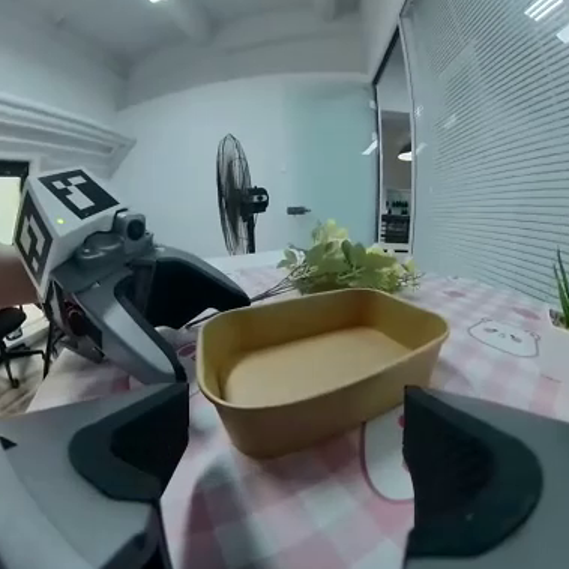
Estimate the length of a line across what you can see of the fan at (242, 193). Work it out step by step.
Actual size ≈ 29.2 cm
Opposite edges: (219, 195), (267, 191)
Size in pixels = √((267 − 219)² + (195 − 191)²) = 48 px
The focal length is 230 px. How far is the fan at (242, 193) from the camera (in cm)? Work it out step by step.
Distance from the camera = focal length × actual size / size in pixels = 230 × 29.2 / 48 = 139.9 cm
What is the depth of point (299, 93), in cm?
193.6
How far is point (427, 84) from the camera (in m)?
0.893
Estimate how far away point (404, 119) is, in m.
2.096
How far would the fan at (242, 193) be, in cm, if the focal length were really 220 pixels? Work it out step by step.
Distance from the camera = focal length × actual size / size in pixels = 220 × 29.2 / 48 = 133.8 cm
